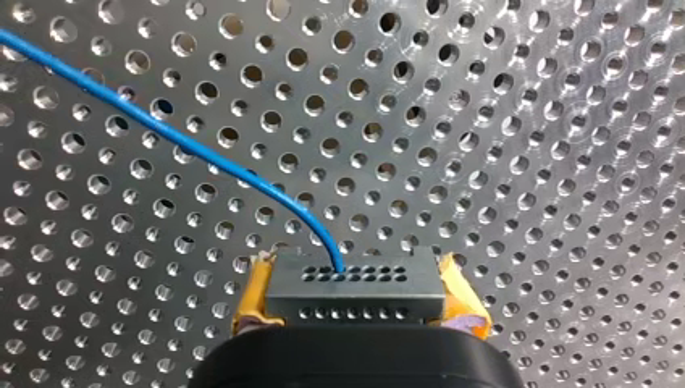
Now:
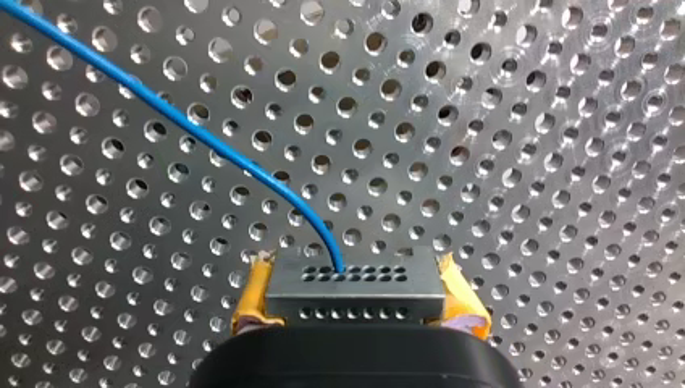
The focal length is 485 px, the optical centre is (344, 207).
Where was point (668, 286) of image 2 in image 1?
[665, 277]
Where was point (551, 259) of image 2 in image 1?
[554, 247]
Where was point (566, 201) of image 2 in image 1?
[570, 190]
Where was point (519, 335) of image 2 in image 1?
[520, 323]
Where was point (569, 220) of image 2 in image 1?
[573, 209]
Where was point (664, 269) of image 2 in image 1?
[663, 259]
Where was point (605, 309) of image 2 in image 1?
[604, 298]
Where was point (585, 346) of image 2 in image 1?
[584, 335]
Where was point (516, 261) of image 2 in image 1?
[519, 249]
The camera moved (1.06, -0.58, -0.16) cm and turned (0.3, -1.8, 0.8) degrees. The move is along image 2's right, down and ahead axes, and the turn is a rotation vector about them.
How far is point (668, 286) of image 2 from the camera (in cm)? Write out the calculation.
Same point in image 1: (665, 277)
Lens distortion: small
Without the rotation = (665, 277) rotated by (-0.3, 1.8, -0.8) degrees = (689, 276)
Disparity in x = 689 - 668 = 21 px
Pixels from centre = 689 - 344 = 345 px
Depth = (focal length * move right - pixels from centre * move ahead) / disparity = (485 * 1.06 - 345 * (-0.16)) / 21 = (514.1 - (-55.2)) / 21 = 569.3 / 21 = 27.1 cm
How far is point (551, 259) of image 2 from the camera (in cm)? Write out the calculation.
Same point in image 1: (554, 247)
Lens distortion: small
Without the rotation = (554, 247) rotated by (-0.3, 1.8, -0.8) degrees = (573, 247)
Disparity in x = 573 - 551 = 22 px
Pixels from centre = 573 - 344 = 229 px
Depth = (focal length * move right - pixels from centre * move ahead) / disparity = (485 * 1.06 - 229 * (-0.16)) / 22 = (514.1 - (-36.64)) / 22 = 550.74 / 22 = 25.0 cm
